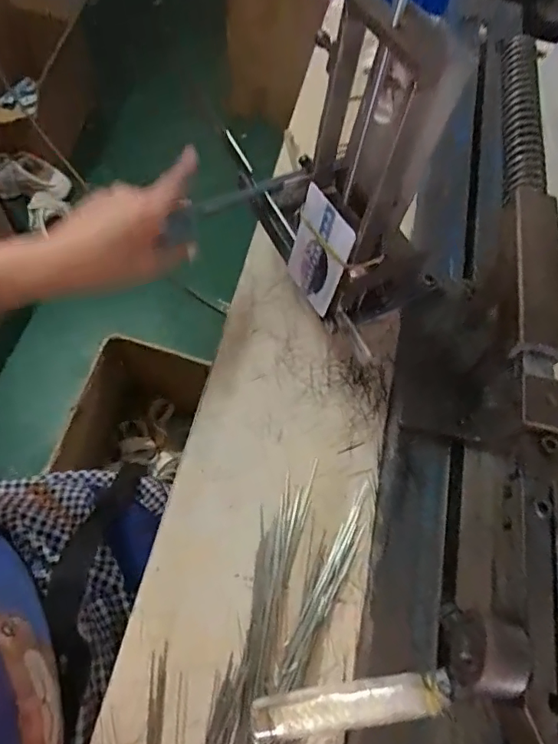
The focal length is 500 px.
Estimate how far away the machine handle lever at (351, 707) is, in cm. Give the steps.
Endpoints: (251, 723), (450, 688)
Real size ≈ 9.4 cm
Apparent size = √((450 − 251)² + (723 − 688)²) = 202 px
Depth = focal length × real size ÷ apparent size = 500 × 9.4 ÷ 202 = 23.3 cm
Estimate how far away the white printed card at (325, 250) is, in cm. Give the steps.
Endpoints: (312, 182), (322, 317)
Real size ≈ 9.7 cm
Apparent size = √((322 − 312)² + (317 − 182)²) = 135 px
Depth = focal length × real size ÷ apparent size = 500 × 9.7 ÷ 135 = 35.9 cm
